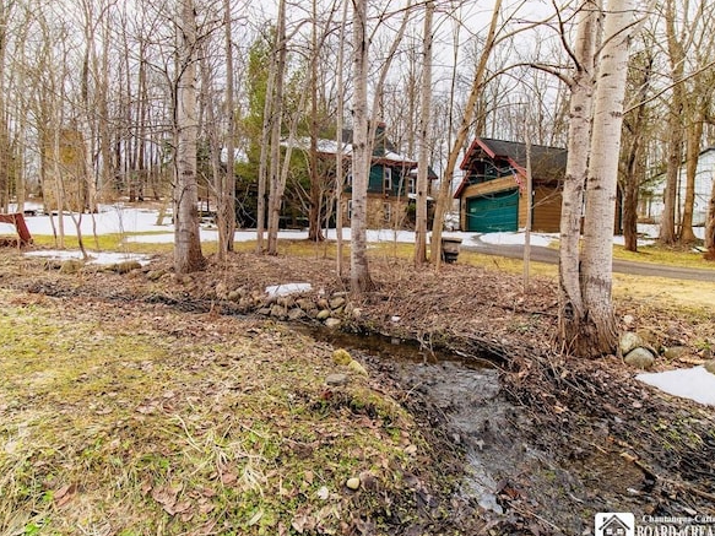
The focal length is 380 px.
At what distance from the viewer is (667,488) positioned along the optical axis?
98.0 inches

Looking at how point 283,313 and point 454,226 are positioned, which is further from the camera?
point 454,226

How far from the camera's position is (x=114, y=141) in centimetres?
626

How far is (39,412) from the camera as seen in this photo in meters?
2.51

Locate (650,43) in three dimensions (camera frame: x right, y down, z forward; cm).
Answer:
(992, -759, 1253)

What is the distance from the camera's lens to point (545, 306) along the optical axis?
18.5ft

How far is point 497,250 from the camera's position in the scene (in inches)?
560

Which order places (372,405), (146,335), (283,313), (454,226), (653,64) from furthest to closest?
(454,226), (653,64), (283,313), (146,335), (372,405)

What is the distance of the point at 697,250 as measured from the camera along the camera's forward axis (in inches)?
608

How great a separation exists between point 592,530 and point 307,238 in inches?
621

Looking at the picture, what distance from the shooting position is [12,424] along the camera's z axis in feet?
7.76

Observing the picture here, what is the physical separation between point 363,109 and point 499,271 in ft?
16.7

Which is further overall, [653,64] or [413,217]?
[413,217]

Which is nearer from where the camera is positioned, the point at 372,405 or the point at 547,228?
the point at 372,405

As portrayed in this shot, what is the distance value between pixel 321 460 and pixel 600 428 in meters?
2.35

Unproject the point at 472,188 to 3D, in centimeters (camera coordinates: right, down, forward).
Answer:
(732, -507, 2381)

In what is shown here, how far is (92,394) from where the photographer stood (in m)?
2.81

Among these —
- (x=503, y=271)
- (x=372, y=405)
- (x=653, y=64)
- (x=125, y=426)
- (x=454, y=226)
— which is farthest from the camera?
(x=454, y=226)

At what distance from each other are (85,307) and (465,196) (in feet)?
75.3

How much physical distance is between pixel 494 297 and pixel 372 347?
2.50 meters

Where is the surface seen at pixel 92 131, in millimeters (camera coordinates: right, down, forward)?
(-6022, -3106, 8567)

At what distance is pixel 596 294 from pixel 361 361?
2690mm

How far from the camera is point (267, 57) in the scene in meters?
11.3
